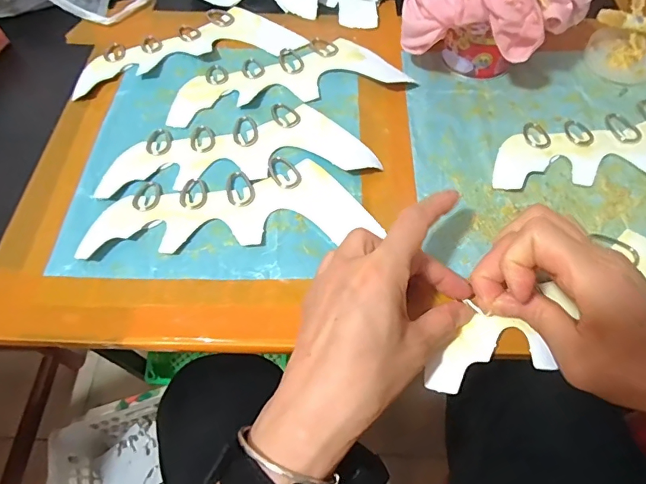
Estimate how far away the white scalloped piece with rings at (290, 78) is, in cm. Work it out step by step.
Edges: (166, 122), (407, 75)
Real size ≈ 22.5 cm
Apparent size = sqrt((407 - 166)^2 + (122 - 75)^2) = 246 px
Focal length ≈ 450 px
Depth = focal length * real size / apparent size = 450 * 22.5 / 246 = 41.2 cm
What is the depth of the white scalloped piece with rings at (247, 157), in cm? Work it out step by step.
Edges: (94, 193), (380, 162)
Real size ≈ 23.5 cm
Apparent size = sqrt((380 - 94)^2 + (193 - 162)^2) = 288 px
Depth = focal length * real size / apparent size = 450 * 23.5 / 288 = 36.7 cm
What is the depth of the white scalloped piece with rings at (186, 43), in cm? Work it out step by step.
Edges: (71, 93), (307, 40)
Real size ≈ 23.5 cm
Apparent size = sqrt((307 - 71)^2 + (93 - 40)^2) = 242 px
Depth = focal length * real size / apparent size = 450 * 23.5 / 242 = 43.7 cm
